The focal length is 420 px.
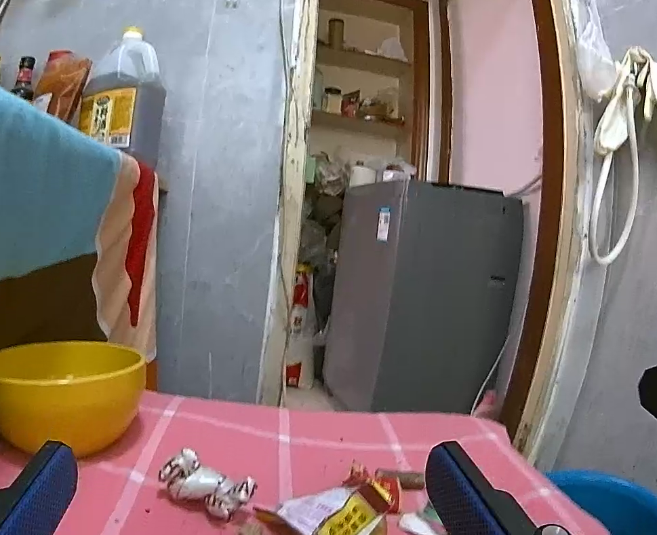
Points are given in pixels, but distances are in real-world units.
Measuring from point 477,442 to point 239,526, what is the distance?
0.818 ft

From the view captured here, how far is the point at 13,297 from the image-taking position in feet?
0.805

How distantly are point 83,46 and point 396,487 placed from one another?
869 millimetres

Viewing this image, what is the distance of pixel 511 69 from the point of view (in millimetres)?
1406

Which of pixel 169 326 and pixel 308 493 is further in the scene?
pixel 169 326

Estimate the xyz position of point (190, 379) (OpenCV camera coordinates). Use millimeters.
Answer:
(-264, 213, 747)

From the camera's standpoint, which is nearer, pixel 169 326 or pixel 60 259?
pixel 60 259

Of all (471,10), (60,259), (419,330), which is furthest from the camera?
(471,10)

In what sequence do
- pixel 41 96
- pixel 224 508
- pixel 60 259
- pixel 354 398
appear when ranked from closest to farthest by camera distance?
1. pixel 224 508
2. pixel 60 259
3. pixel 41 96
4. pixel 354 398

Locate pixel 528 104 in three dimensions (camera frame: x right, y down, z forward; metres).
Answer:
(0.750, -0.604, 1.320)

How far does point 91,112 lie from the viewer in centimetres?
52.4

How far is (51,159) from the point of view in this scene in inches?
9.07

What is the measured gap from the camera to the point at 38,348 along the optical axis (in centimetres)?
29.3

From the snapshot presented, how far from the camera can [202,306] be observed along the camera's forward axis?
29.12 inches

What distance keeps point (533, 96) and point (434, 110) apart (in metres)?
0.794

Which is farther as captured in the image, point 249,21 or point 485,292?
point 485,292

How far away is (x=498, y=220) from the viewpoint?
4.251 feet

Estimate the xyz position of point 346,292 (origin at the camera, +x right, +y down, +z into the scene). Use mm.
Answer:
(66, 93, 1546)

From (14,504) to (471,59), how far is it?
208.4 centimetres

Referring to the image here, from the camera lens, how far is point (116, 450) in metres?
0.254

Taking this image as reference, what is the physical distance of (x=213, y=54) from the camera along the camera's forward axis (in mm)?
695

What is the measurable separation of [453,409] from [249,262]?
0.949 m

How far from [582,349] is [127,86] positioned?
45.28 inches
